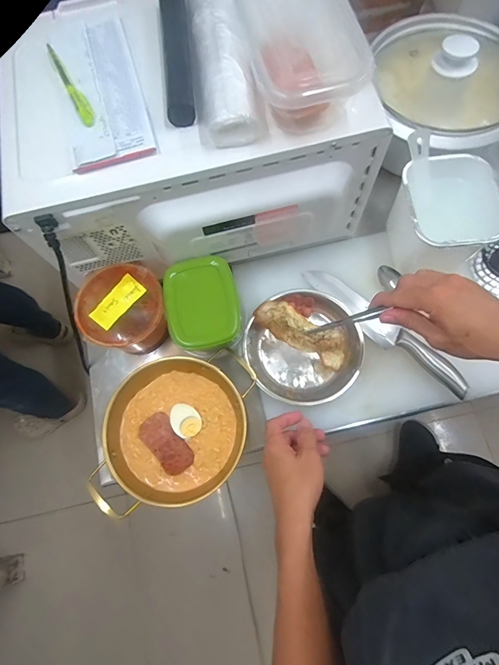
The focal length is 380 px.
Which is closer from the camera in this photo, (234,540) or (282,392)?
(282,392)

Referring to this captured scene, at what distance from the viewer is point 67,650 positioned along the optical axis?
1.091 m

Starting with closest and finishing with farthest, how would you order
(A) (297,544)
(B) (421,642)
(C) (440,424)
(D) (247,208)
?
1. (B) (421,642)
2. (A) (297,544)
3. (D) (247,208)
4. (C) (440,424)

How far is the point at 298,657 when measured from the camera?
320 millimetres

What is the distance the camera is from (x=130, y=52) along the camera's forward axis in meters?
0.438

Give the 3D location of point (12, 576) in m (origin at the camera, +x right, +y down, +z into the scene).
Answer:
(-0.675, 0.695, 1.087)

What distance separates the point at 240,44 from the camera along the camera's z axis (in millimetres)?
381

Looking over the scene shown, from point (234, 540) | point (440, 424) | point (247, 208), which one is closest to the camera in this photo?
point (247, 208)

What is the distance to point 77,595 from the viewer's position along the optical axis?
1136 mm

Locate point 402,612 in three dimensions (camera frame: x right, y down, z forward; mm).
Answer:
(108, 197, 269)

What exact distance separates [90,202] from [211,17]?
22.8 cm

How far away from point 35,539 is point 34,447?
272 mm

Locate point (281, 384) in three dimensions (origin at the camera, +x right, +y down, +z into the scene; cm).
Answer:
(4.5, 7.3, 53.4)

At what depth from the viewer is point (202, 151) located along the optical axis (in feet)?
1.312

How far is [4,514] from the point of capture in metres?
1.166

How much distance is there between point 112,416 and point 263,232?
32.1 centimetres

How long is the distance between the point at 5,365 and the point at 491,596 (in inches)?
41.99

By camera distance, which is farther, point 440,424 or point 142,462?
point 440,424

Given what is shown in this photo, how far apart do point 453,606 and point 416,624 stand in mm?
27

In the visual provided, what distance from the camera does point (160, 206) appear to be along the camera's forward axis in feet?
1.388

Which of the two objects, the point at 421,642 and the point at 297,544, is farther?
the point at 297,544

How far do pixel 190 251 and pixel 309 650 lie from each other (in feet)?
1.414

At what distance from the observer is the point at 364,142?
41.2 cm
